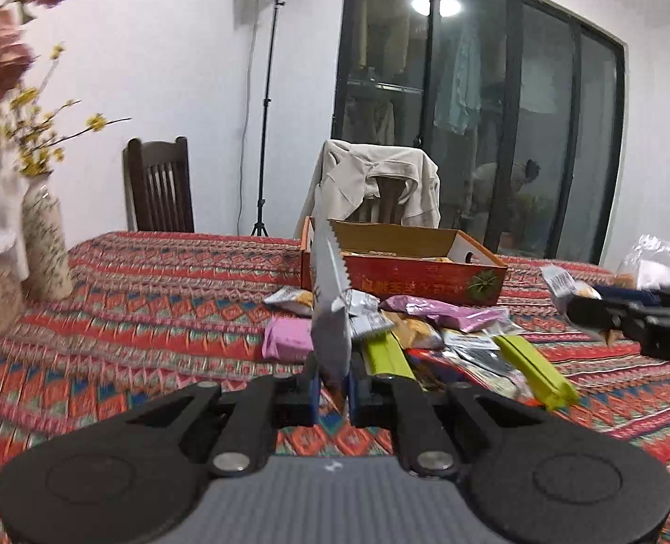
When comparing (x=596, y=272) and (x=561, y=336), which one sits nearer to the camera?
(x=561, y=336)

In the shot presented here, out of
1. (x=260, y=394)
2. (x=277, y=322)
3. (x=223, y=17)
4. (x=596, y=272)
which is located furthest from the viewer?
(x=223, y=17)

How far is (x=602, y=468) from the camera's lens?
44mm

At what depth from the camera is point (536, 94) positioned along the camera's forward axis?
191.2 cm

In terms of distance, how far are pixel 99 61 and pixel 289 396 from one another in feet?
2.89

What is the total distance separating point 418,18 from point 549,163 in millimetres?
1363

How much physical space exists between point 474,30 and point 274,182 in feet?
5.51

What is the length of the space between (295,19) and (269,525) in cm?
215.0

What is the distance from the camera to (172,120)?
3.350ft

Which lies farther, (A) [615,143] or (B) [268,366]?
(A) [615,143]

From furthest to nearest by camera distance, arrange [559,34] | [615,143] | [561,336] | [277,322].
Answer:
[615,143]
[559,34]
[561,336]
[277,322]

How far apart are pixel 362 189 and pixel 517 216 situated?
1476 millimetres

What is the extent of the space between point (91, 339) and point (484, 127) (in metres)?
2.35

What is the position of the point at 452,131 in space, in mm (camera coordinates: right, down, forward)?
(755, -906, 2036)

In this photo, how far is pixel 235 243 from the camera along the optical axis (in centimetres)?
72.6

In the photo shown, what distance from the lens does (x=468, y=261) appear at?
647 millimetres

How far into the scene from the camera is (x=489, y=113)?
1.98 m

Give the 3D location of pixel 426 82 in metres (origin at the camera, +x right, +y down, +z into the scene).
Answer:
(0.576, -1.194, 1.917)

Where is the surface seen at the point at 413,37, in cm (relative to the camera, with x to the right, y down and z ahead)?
(49.6, -149.5, 182.0)

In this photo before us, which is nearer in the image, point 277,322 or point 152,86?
point 277,322

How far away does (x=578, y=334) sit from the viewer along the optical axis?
452 mm

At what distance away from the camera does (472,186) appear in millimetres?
2168

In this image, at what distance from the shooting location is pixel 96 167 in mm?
657
